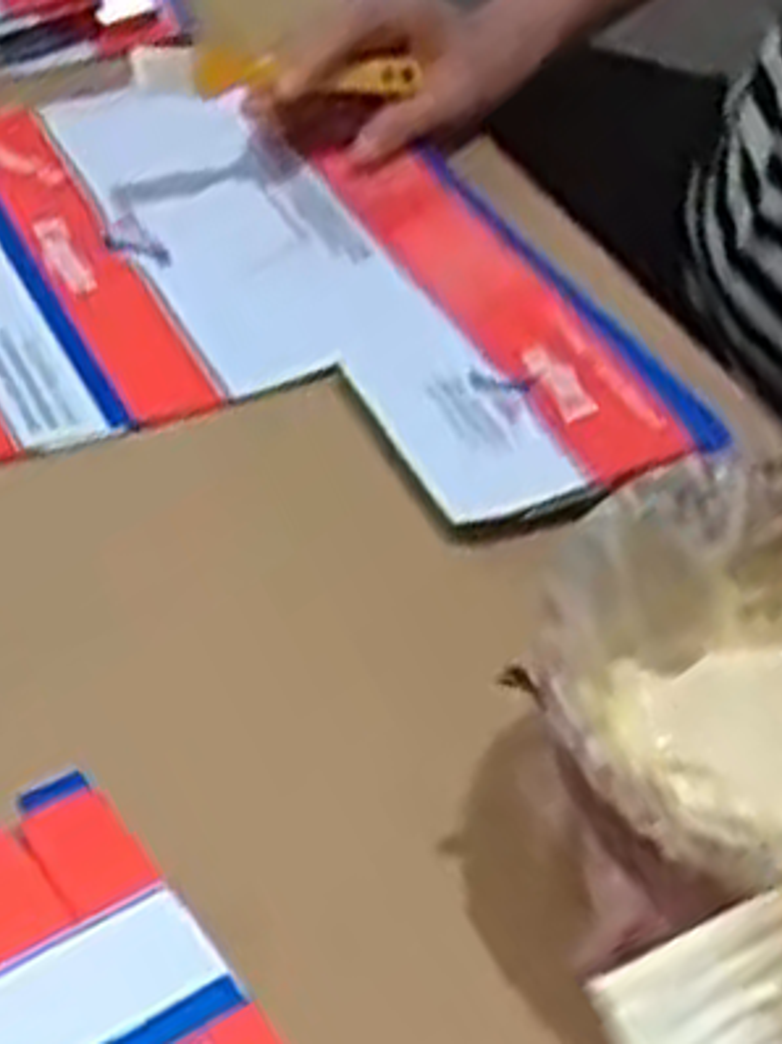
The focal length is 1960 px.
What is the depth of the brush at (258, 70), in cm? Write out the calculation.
Edges: (132, 71), (422, 73)
Real size across the view ≈ 13.0 cm
Size in the image = √((422 - 132)² + (73 - 71)²) = 290 px
Depth = focal length × real size / size in the image = 1960 × 13.0 / 290 = 87.9 cm
